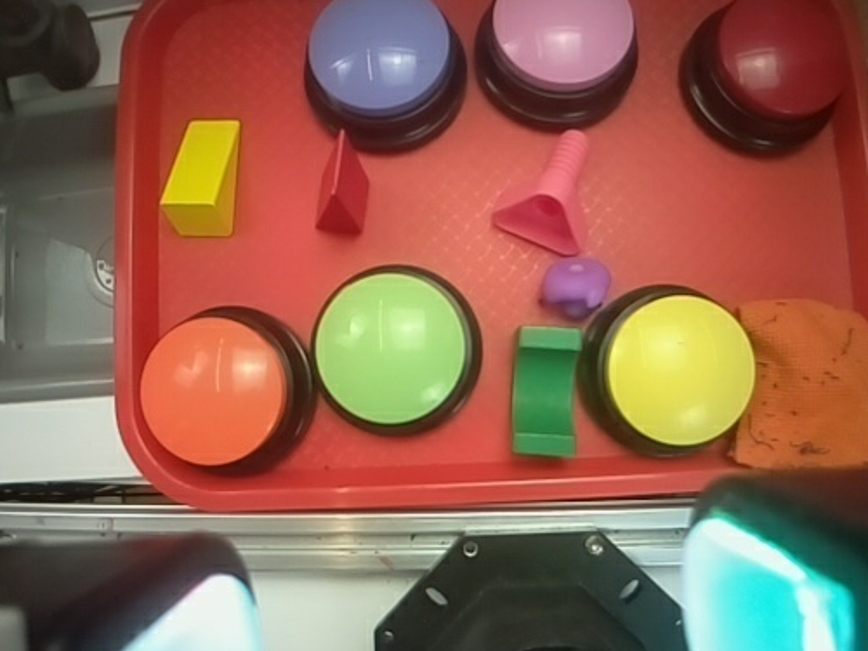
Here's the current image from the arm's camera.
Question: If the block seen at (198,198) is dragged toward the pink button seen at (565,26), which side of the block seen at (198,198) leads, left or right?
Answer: right

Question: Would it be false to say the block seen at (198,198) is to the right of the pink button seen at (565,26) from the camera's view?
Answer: yes

